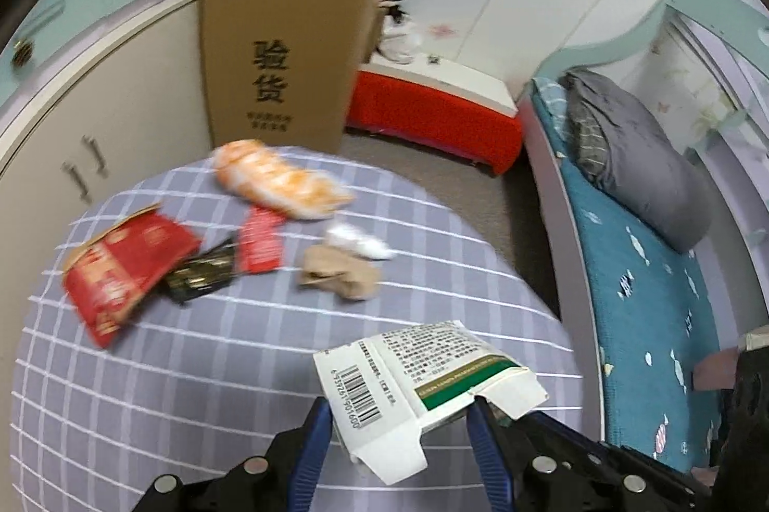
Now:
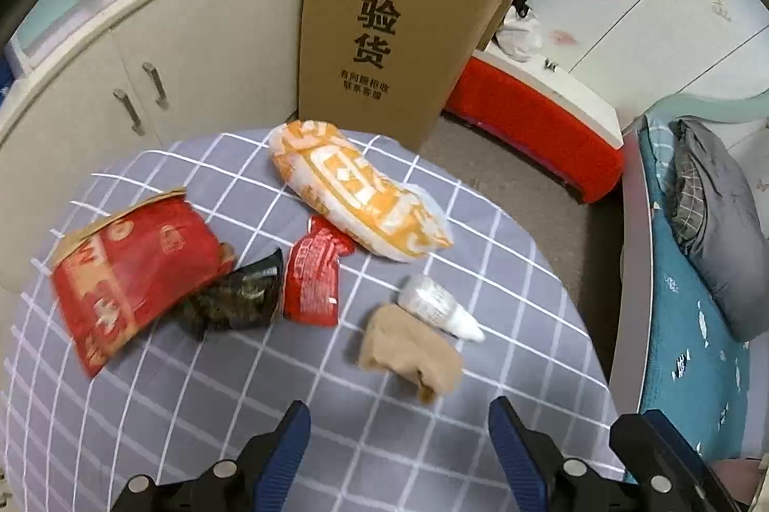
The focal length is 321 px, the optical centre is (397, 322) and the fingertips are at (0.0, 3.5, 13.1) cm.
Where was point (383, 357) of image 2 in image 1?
[313, 269]
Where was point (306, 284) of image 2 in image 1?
[254, 245]
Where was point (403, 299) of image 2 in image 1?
[325, 242]
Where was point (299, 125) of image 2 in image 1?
[230, 145]
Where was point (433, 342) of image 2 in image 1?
[350, 260]
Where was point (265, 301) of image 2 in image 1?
[228, 265]
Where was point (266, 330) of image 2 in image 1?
[232, 286]
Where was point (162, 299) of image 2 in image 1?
[157, 271]
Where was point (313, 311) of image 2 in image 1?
[262, 262]
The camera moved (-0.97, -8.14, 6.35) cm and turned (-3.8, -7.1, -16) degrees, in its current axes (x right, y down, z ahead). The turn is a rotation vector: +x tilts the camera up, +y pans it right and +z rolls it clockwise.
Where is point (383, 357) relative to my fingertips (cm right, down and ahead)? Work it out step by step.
Same point in image 1: (313, 269)
Lens distortion: small
With the camera's turn undone = (313, 269) rotated by (3.8, 7.1, 16) degrees = (373, 233)
Disparity in y = 233 - 357 = -124 px
Pixels from centre = 233 - 322 = -89 px
Depth = (focal length * move down - pixels from centre * move ahead) / disparity = (321 * (-8.14) - (-89) * 6.35) / (-124) = (-2612.94 - (-565.15)) / (-124) = -2047.79 / (-124) = 16.5 cm
Right of the camera = (x - centre x) * depth / focal length = (383 - 397) * 16.5 / 321 = -0.7 cm
Down from the camera = (y - centre y) * depth / focal length = (357 - 322) * 16.5 / 321 = 1.8 cm
From the fingertips = (right, down, depth) - fingertips = (-0.7, 1.8, 16.5) - (0.0, 3.5, 13.1) = (-0.7, -1.7, 3.4) cm
Between the fingers? no
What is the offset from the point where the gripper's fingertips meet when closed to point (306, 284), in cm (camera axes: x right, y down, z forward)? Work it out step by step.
Same point in image 1: (254, 245)
Lens distortion: too large to triangulate
Estimated depth ~ 17.7 cm
Right of the camera ~ -5.2 cm
Down from the camera ~ -2.2 cm
From the fingertips = (right, down, depth) - fingertips = (-5.2, -2.2, 17.7) - (0.0, 3.5, 13.1) = (-5.2, -5.7, 4.6) cm
Between the fingers? no
